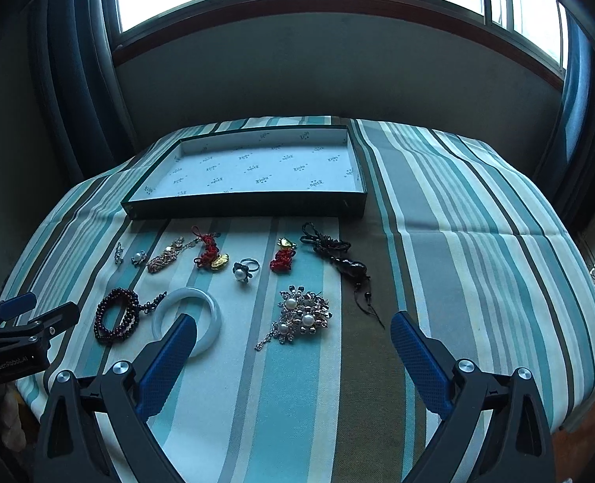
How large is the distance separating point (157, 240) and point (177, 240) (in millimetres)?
35

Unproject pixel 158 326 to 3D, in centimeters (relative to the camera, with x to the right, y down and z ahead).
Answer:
(-12.8, 7.8, 18.4)

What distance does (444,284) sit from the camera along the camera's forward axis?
0.654 feet

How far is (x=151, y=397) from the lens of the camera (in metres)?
0.06

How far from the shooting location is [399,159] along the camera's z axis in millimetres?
369

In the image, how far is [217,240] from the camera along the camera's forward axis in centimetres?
26.0

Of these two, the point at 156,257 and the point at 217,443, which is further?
the point at 156,257

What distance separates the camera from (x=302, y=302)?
19.0cm

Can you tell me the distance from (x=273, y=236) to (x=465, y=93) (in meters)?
0.93

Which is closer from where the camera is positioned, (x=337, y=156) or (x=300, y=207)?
(x=300, y=207)

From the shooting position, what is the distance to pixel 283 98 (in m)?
0.74

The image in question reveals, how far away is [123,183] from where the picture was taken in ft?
1.28

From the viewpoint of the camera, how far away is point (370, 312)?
0.623ft

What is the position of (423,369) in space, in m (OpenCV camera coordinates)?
(0.049, 0.049, 0.073)

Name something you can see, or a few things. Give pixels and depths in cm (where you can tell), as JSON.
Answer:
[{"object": "large pearl brooch", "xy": [303, 316], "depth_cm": 18.0}, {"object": "pearl ring", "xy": [244, 271]}]

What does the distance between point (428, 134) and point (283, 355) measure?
0.60 meters

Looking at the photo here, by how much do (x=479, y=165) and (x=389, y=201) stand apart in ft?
0.95

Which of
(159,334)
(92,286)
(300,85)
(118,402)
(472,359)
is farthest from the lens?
(300,85)
